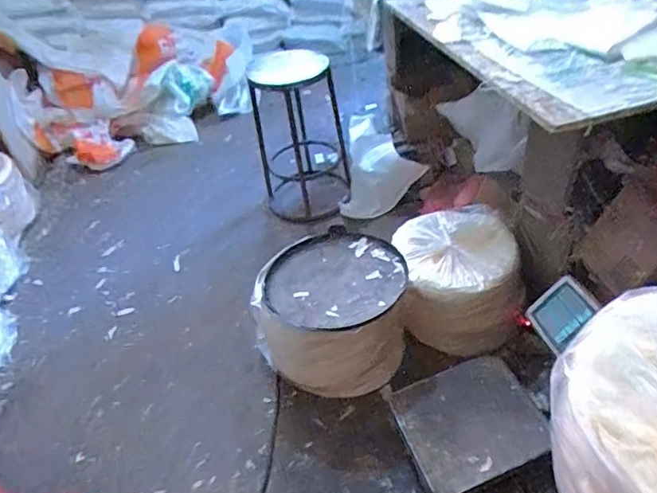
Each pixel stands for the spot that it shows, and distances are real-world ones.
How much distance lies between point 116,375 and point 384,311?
0.98m

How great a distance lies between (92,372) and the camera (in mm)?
1774

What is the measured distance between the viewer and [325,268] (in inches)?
58.94

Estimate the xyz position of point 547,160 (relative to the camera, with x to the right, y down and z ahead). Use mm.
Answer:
(599, -235, 1333)

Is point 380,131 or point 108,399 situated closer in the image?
point 108,399

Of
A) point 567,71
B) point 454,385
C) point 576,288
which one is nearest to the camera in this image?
point 567,71

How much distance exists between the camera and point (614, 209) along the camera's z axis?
1218 mm

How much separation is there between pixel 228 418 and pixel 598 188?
3.996 feet

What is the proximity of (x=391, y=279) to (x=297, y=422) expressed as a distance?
0.49 metres

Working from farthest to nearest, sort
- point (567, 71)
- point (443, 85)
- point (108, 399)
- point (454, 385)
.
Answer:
point (443, 85), point (108, 399), point (454, 385), point (567, 71)

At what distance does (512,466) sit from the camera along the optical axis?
3.735 feet

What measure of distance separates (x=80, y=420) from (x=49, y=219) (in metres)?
1.16

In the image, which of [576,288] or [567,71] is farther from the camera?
[576,288]

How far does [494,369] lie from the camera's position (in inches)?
53.51

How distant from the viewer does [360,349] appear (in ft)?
4.54

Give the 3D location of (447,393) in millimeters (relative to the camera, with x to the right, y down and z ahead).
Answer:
(321, 394, 1331)

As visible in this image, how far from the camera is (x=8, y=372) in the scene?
5.893 feet

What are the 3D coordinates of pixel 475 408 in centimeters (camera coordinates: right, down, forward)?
(38.1, 41.9, 127.9)

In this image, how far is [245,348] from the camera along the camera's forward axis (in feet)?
5.53

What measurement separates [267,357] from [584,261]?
97.3cm

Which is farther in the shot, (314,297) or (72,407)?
(72,407)

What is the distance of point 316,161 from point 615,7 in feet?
4.92

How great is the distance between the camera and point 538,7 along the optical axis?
4.157 ft
